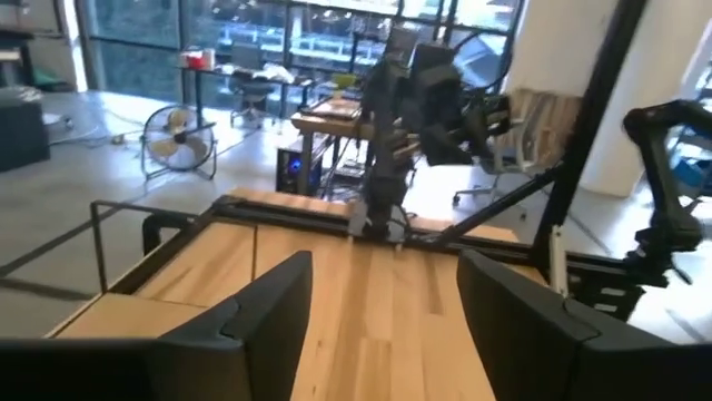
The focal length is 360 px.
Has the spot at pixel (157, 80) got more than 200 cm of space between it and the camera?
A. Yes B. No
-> A
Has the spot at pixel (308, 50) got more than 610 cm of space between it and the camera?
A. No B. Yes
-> A
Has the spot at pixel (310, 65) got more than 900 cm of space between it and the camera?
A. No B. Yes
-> A
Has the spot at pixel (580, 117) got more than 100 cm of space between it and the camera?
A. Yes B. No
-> B
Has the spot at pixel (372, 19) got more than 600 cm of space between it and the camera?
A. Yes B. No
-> B
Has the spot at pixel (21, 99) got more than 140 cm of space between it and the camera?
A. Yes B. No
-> A
